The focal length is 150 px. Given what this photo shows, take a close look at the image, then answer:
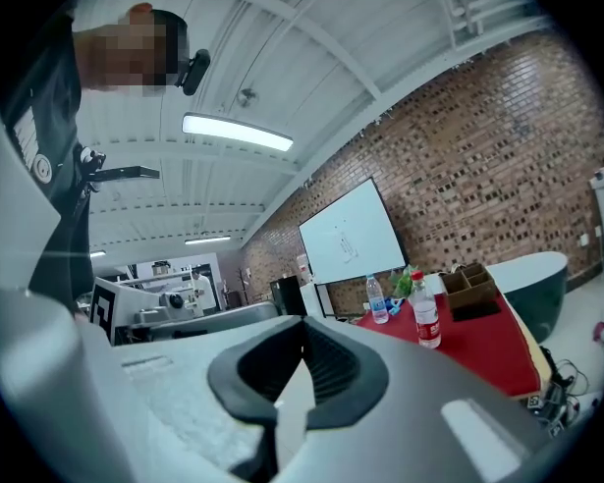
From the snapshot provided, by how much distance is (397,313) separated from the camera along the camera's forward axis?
591 millimetres

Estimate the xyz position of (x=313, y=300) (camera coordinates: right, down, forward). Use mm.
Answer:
(173, 879, 2097)

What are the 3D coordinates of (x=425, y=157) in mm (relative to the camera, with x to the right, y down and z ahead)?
(1243, -851, 1117)

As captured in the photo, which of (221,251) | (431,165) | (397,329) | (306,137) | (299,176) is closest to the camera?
(397,329)

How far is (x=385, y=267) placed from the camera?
1.295 metres

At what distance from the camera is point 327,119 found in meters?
1.783

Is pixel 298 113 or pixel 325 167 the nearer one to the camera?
pixel 298 113

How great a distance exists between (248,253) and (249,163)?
323.4cm

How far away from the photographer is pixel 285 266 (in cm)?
314.5

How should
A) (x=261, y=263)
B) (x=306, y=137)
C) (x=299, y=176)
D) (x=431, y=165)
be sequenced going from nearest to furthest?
(x=431, y=165)
(x=306, y=137)
(x=299, y=176)
(x=261, y=263)

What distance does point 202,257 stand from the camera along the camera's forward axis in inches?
181.04

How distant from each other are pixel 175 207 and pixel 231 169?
155.1 cm

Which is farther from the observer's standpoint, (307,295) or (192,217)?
(192,217)

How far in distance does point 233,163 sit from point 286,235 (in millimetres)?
1639

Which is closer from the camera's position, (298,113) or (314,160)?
(298,113)

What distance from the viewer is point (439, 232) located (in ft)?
3.689

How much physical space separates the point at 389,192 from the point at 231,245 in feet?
16.930

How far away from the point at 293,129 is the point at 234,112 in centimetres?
84.5

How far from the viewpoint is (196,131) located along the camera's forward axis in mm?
1046

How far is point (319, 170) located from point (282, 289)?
2.151 metres

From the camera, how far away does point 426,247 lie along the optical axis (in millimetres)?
1229

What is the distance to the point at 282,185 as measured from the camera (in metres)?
3.108

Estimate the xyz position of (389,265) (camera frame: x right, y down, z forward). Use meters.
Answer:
(0.820, 0.225, 1.264)
